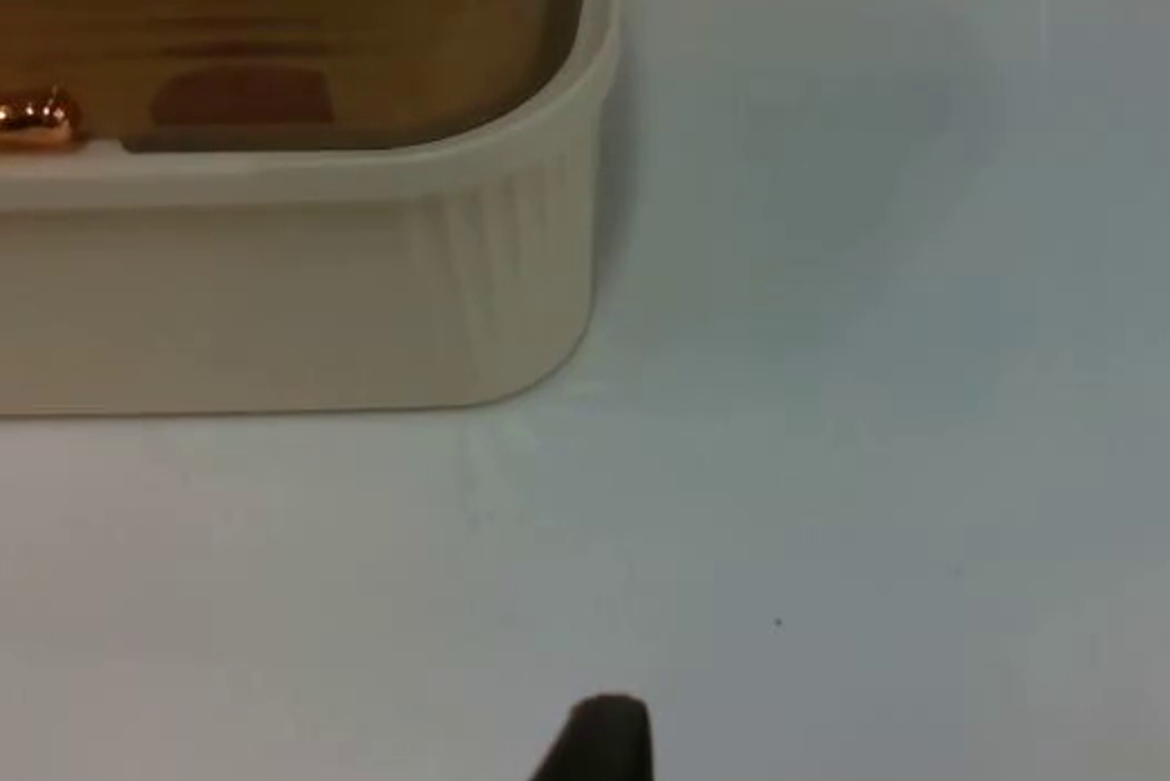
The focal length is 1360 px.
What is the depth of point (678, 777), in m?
0.41
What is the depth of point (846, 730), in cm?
41.9
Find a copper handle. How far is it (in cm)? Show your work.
Pixel: (34, 119)
Endpoints: (40, 90), (40, 151)
Size in the image = 151 − 90 = 61 px
Actual size ≈ 1.7 cm
Depth = focal length × actual size / size in the image = 1360 × 1.7 / 61 = 37.9 cm
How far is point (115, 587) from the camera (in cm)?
45.5
